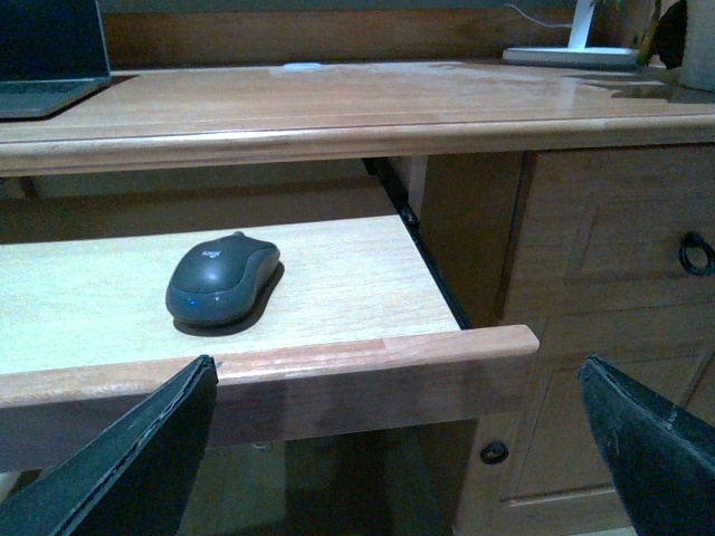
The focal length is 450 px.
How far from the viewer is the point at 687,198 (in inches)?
17.86

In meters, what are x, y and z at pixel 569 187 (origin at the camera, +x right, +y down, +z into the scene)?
(0.205, -0.084, 0.430)

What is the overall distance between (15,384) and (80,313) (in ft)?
0.297

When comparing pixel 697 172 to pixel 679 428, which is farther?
pixel 697 172

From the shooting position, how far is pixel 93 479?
64 millimetres

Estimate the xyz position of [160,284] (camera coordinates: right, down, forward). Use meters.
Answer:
(-0.138, 0.008, 0.310)

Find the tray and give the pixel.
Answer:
(358, 269)

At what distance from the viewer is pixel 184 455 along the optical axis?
8.5 cm

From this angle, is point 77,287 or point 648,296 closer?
point 77,287

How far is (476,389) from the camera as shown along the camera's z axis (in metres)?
0.228

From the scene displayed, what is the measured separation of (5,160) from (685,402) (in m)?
0.858

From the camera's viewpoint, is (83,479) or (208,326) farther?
(208,326)

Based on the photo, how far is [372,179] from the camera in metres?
0.449

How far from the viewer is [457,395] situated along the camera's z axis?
0.228 metres

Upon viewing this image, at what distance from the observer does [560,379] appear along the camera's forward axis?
0.579m

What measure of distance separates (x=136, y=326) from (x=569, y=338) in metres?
0.479

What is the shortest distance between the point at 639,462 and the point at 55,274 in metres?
0.367

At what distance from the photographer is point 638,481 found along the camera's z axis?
0.083 meters
